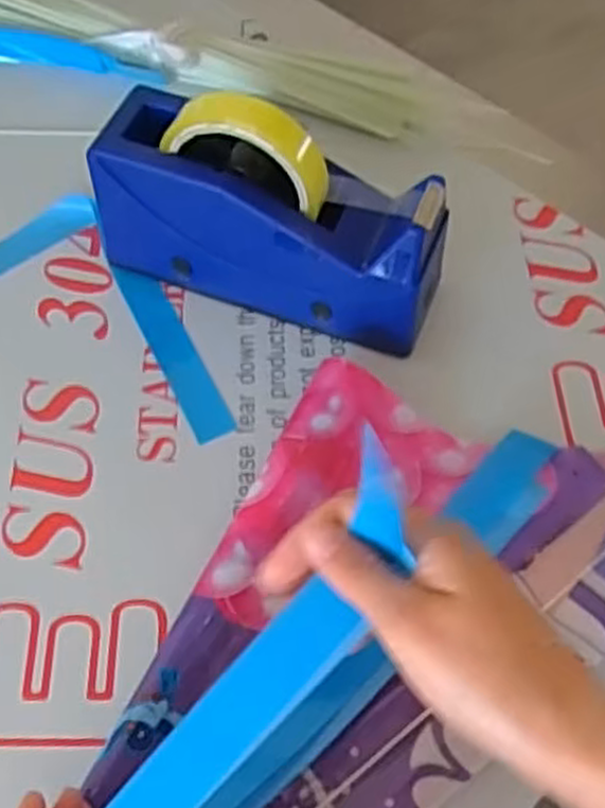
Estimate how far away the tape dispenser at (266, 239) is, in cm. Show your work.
Edge pixels: (85, 159), (442, 269)
True size ≈ 21.8 cm
Size in pixels = sqrt((442 - 85)^2 + (269 - 159)^2) = 374 px
Focal length ≈ 840 px
Distance = focal length * true size / size in pixels = 840 * 21.8 / 374 = 49.0 cm
